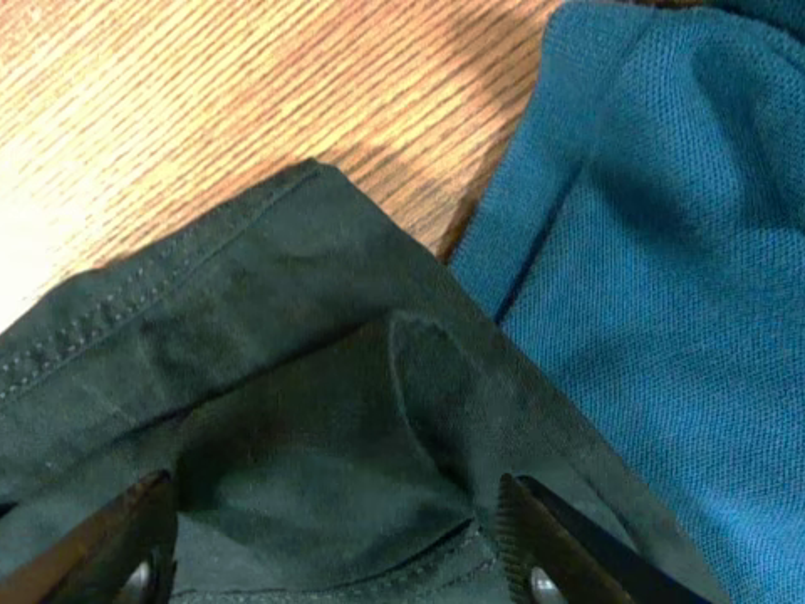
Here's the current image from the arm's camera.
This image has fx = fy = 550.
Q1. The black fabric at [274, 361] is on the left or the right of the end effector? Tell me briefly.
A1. Relative to the gripper, the black fabric at [274, 361] is on the left.

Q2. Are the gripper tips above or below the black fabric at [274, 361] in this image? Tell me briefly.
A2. In the image, the gripper tips are below the black fabric at [274, 361].

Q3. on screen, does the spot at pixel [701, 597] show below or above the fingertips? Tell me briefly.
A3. In the picture, the spot at pixel [701, 597] is below the fingertips.

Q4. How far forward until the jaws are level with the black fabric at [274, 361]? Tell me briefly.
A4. The approach-axis offset between the TCP and the black fabric at [274, 361] is 3.5 cm.

